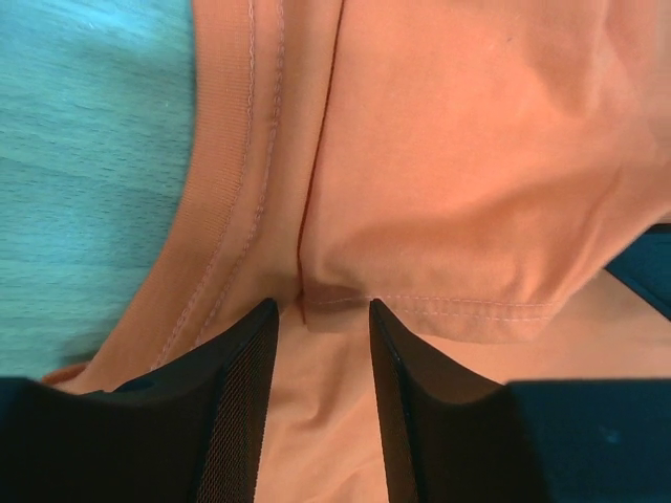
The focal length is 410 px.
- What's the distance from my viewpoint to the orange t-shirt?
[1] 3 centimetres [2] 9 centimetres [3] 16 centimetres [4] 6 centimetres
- 3
